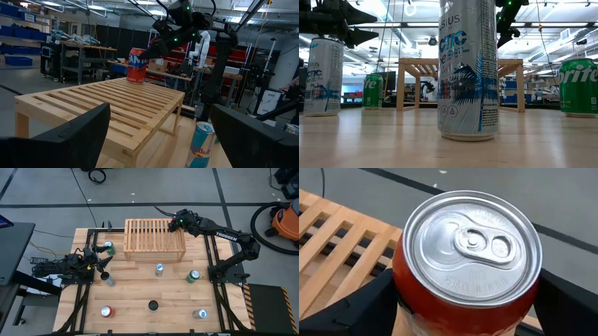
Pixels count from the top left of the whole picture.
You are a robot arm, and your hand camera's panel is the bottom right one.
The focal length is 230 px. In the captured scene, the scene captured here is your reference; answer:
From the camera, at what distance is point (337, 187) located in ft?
5.271

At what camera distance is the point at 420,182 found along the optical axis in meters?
1.731

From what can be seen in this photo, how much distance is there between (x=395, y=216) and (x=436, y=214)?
4.894ft

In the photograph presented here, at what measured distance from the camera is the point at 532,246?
0.094 metres

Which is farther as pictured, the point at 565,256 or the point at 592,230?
the point at 592,230

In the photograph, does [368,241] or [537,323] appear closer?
[368,241]

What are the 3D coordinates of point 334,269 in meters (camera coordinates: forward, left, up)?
(0.208, 0.102, -0.016)

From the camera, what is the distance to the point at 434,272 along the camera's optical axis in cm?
8.3

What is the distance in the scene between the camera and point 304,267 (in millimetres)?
207

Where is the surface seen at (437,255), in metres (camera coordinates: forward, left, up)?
(0.086, 0.004, -0.001)

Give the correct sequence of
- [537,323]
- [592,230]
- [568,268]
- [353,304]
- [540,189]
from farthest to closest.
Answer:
[540,189], [592,230], [568,268], [537,323], [353,304]

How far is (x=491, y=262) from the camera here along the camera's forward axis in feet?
0.287

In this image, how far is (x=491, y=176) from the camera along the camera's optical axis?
1887mm

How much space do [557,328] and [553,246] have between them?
162.7cm

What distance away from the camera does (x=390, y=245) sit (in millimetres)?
228

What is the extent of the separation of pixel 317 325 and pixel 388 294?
3.0cm
